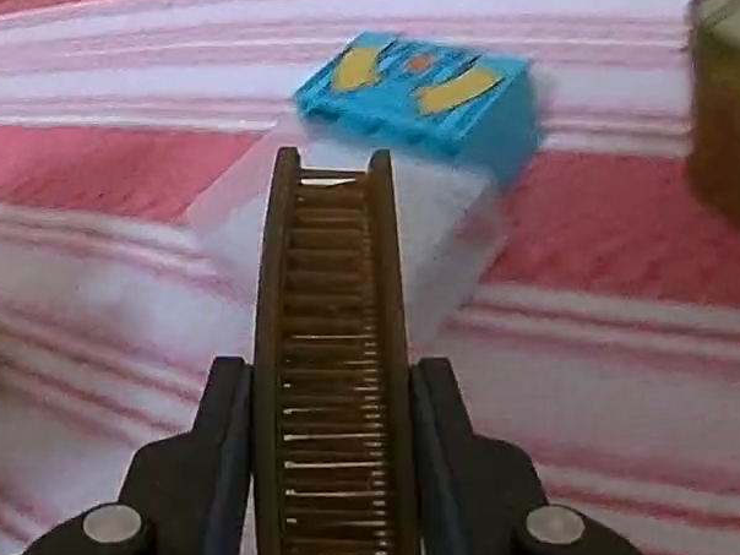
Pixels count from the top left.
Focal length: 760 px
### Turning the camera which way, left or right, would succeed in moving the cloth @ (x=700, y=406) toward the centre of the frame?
right

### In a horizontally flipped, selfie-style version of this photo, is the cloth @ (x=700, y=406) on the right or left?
left

